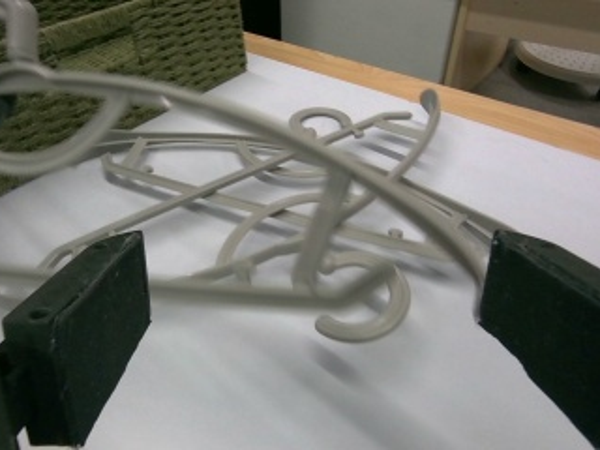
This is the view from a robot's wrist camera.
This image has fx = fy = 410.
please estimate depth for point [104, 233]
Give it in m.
Close to 0.298 m.

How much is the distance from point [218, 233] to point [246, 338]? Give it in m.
~0.098 m

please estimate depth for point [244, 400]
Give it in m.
0.226 m from the camera.

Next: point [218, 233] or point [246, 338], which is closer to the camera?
Going with point [246, 338].

